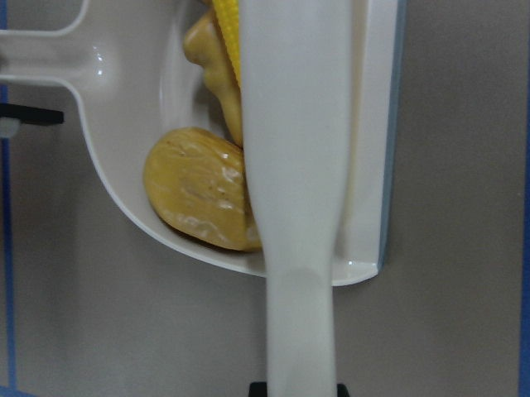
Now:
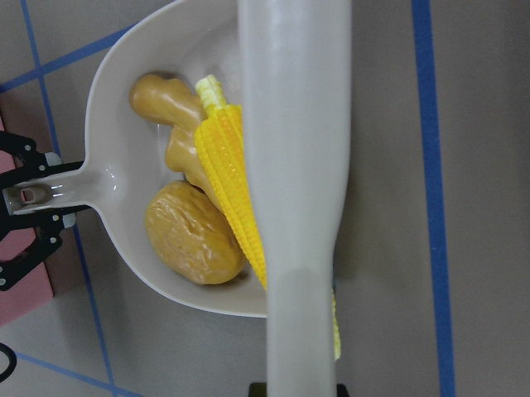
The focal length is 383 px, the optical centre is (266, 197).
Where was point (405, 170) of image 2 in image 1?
[506, 73]
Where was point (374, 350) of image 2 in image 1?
[430, 314]
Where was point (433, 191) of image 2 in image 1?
out of view
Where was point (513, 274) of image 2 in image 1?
out of view
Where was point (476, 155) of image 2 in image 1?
out of view
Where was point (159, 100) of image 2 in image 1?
out of view
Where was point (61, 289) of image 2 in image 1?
out of view
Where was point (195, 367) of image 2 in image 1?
[151, 353]
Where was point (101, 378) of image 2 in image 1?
out of view
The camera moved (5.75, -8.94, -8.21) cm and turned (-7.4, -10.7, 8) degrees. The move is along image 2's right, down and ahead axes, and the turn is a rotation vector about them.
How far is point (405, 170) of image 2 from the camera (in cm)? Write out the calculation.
Same point in image 1: (506, 73)
Lens distortion: small
Corrected for the turn = (506, 73) rotated by (7.4, 10.7, -8) degrees = (612, -55)
Shift in y = -55 - 170 = -225 px
Pixels from centre = -55 - 197 = -252 px
Depth = (focal length · move down - pixels from centre · move ahead) / shift = (383 · (-8.94) - (-252) · (-8.21)) / (-225) = (-3424.02 - 2068.92) / (-225) = -5492.94 / (-225) = 24.4 cm
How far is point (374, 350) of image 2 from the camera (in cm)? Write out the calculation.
Same point in image 1: (430, 314)
Lens distortion: small
Corrected for the turn = (430, 314) rotated by (7.4, 10.7, -8) degrees = (530, 241)
Shift in x = 530 - 374 = 156 px
Pixels from centre = 530 - 266 = 264 px
Depth = (focal length · move right - pixels from centre · move ahead) / shift = (383 · 5.75 - 264 · (-8.21)) / 156 = (2202.25 - (-2167.44)) / 156 = 4369.69 / 156 = 28.0 cm
